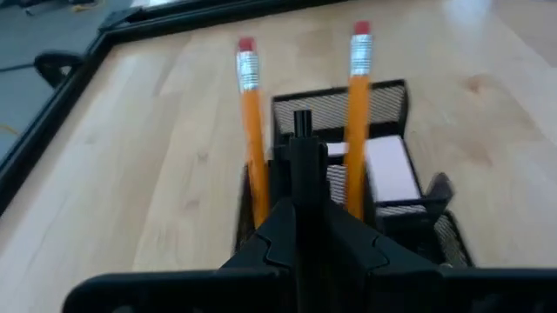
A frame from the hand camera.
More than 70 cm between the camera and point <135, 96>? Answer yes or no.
No
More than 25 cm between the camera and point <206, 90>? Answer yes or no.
Yes
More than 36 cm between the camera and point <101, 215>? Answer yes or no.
No
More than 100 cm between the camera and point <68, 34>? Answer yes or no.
Yes
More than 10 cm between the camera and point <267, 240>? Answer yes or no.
No
